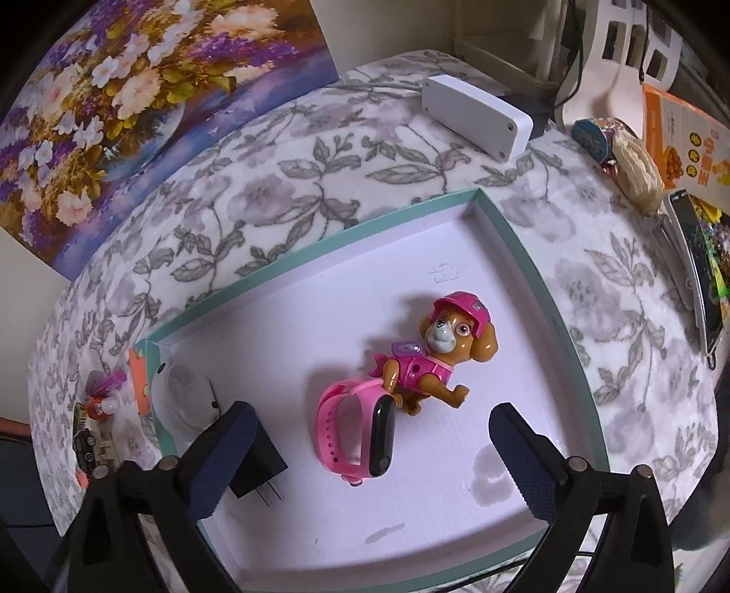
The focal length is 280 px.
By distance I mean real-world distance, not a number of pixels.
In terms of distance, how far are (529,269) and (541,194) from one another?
10.0 centimetres

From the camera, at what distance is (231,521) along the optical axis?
0.162 m

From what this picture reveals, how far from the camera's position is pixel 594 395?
149 mm

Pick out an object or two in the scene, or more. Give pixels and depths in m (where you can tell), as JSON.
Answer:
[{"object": "white box", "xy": [477, 116], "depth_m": 0.188}, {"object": "grey floral cloth", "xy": [283, 173], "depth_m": 0.240}, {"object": "black plug adapter", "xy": [262, 461], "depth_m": 0.149}, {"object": "flower painting", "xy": [136, 100]}, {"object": "black screen", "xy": [383, 435], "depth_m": 0.128}]

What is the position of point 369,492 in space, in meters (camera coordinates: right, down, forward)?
(0.000, 0.110, 0.157)

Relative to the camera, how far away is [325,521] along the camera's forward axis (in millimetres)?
155

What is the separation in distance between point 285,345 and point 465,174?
203 mm

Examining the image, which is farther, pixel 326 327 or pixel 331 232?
pixel 331 232

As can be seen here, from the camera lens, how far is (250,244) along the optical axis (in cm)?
22.3

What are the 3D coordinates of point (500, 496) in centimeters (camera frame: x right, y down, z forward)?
(8.5, 11.4, 14.3)

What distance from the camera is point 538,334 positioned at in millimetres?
164

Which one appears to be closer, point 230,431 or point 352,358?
point 230,431

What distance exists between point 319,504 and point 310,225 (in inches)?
8.34

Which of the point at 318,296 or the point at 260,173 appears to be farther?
the point at 260,173

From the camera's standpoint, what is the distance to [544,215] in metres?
0.189

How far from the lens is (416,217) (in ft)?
0.599

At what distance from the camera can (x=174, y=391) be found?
0.154m

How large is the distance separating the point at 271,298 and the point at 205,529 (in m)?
0.200
